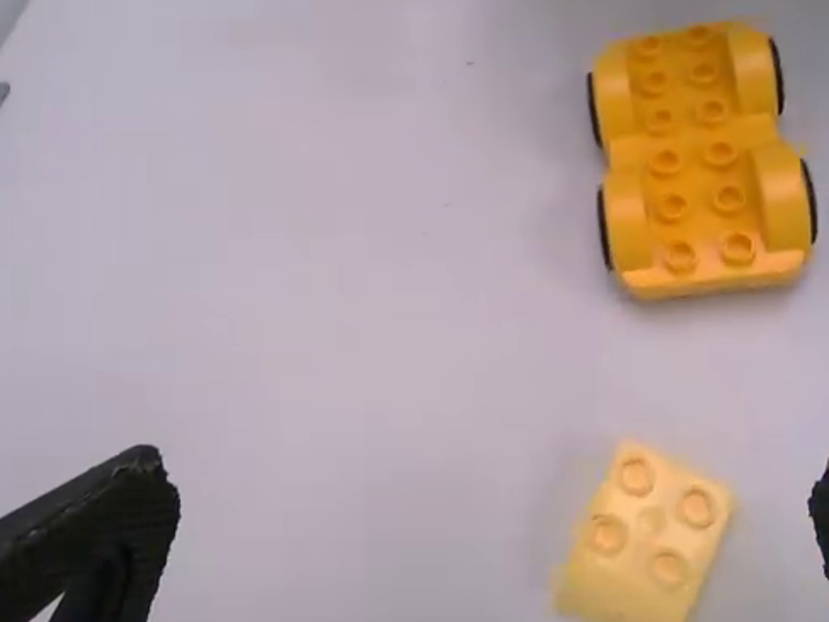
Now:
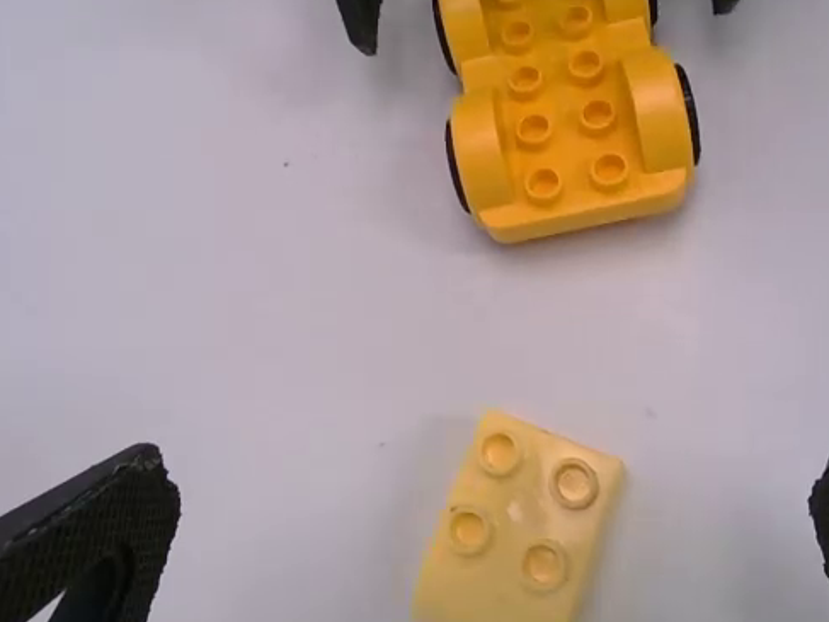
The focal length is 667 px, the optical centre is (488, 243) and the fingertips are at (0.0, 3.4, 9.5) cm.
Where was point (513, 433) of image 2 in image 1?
[647, 460]
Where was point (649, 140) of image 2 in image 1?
[773, 224]
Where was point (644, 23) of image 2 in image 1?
[772, 116]
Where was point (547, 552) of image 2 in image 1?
[672, 559]
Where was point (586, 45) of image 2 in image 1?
[721, 135]
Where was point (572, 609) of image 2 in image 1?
[691, 607]
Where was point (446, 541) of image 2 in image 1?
[588, 543]
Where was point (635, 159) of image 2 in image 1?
[761, 240]
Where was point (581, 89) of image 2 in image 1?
[715, 174]
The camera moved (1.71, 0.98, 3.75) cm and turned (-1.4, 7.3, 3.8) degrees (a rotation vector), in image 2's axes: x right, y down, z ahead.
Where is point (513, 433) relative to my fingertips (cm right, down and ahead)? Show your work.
In image 1: (647, 460)
Lens distortion: small
Corrected for the turn = (647, 460) rotated by (1.4, -7.3, -3.8) degrees = (572, 430)
Disparity in x = 572 - 513 = 59 px
Pixels from centre = 572 - 488 = 84 px
Depth = (focal length * move right - pixels from centre * move ahead) / disparity = (667 * 1.71 - 84 * 3.75) / 59 = (1140.57 - 315) / 59 = 825.57 / 59 = 14.0 cm
Right of the camera = (x - centre x) * depth / focal length = (513 - 488) * 14.0 / 667 = 0.5 cm
Down from the camera = (y - centre y) * depth / focal length = (433 - 243) * 14.0 / 667 = 4.0 cm
Offset = (right, down, depth) - fingertips = (0.5, 4.0, 14.0) - (0.0, 3.4, 9.5) = (0.5, 0.6, 4.5) cm
Between the fingers? no
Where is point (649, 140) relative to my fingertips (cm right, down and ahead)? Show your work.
In image 1: (773, 224)
Lens distortion: small
Corrected for the turn = (773, 224) rotated by (1.4, -7.3, -3.8) degrees = (675, 194)
Disparity in y = 194 - 140 = 54 px
Pixels from centre = 194 - 243 = -49 px
Depth = (focal length * move down - pixels from centre * move ahead) / disparity = (667 * 0.98 - (-49) * 3.75) / 54 = (653.66 - (-183.75)) / 54 = 837.41 / 54 = 15.5 cm
Right of the camera = (x - centre x) * depth / focal length = (649 - 488) * 15.5 / 667 = 3.7 cm
Down from the camera = (y - centre y) * depth / focal length = (140 - 243) * 15.5 / 667 = -2.4 cm
Offset = (right, down, depth) - fingertips = (3.7, -2.4, 15.5) - (0.0, 3.4, 9.5) = (3.7, -5.8, 6.0) cm
Between the fingers? no
